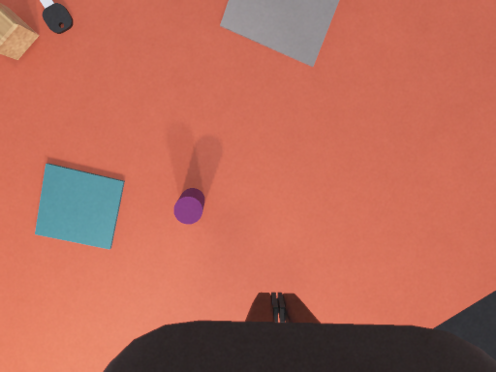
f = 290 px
- The surface at 371,225 is the target. How far do I shift sideways and vertically to align in inches?
= right: 4.1, up: 0.1
- The key is the target. How far do I shift sideways and vertically to align in inches?
= left: 6.4, up: 6.8
- The cylinder is the target. How far do I shift sideways and vertically to align in inches?
= left: 2.4, up: 1.1
- The block @ 14,34 is the target. How far do I shift sideways and vertically to align in inches?
= left: 7.1, up: 6.0
- The tile @ 78,206 is the target. How far do I shift sideways and vertically to align in inches?
= left: 6.3, up: 1.0
- The surface at 403,130 is the target. How far do I shift sideways and vertically to align in inches?
= right: 5.0, up: 3.6
